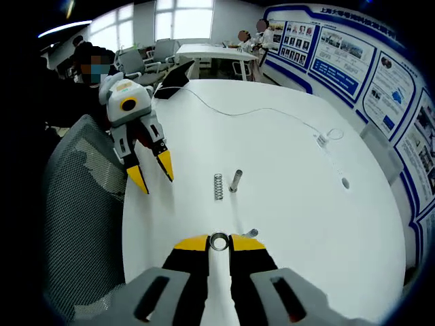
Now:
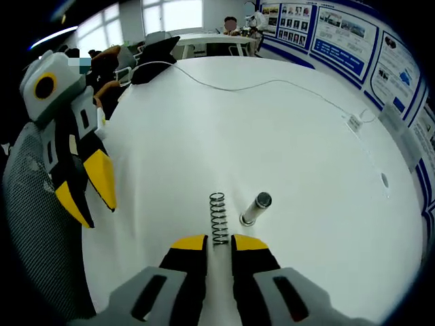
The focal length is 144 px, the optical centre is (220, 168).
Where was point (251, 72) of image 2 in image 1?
[247, 99]
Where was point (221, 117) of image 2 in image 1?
[222, 135]
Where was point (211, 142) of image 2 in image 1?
[216, 150]
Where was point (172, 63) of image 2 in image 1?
[185, 83]
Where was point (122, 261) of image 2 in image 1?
[159, 212]
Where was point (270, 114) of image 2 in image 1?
[254, 135]
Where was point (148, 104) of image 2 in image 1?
[172, 119]
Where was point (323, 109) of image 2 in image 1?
[298, 130]
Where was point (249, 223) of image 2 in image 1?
[234, 192]
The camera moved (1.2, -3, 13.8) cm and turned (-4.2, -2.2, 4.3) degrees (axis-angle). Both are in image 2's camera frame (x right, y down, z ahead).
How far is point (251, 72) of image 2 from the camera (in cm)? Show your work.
In image 1: (247, 99)
Lens distortion: too large to triangulate
Depth by eye ~ 36.7 cm
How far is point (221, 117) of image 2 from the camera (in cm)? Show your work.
In image 1: (222, 135)
Lens distortion: small
Corrected for the turn = (222, 135) rotated by (4.2, 2.2, -4.3) degrees = (225, 123)
Disparity in y = 123 - 117 = 6 px, too small to triangulate
Depth by eye ~ 22.5 cm
